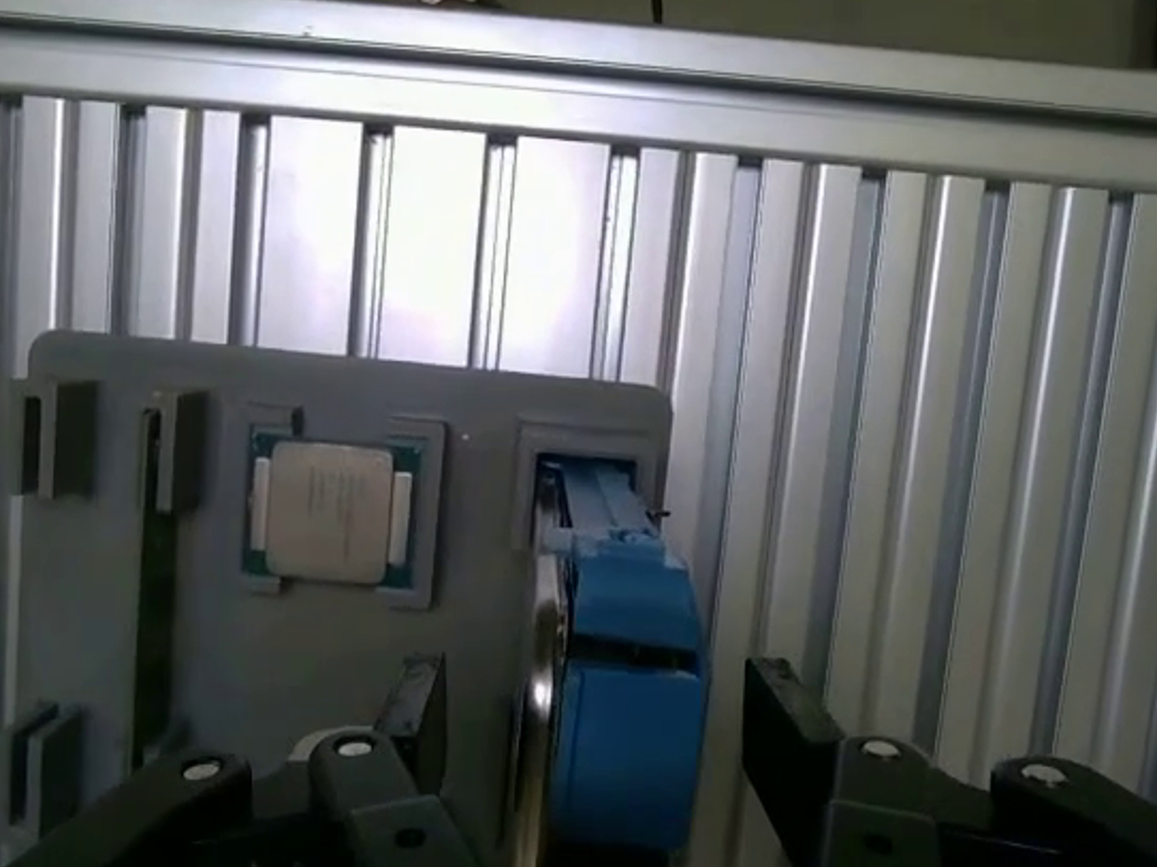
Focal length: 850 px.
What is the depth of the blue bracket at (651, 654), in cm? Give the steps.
True span ≈ 2.0 cm
Edge pixels: (567, 656), (703, 653)
Apparent span = √((703 − 567)² + (656 − 653)²) = 136 px
Depth = focal length × true span / apparent span = 850 × 2.0 / 136 = 12.5 cm
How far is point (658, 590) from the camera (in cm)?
12.5
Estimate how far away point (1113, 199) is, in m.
0.270
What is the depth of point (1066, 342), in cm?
27.0
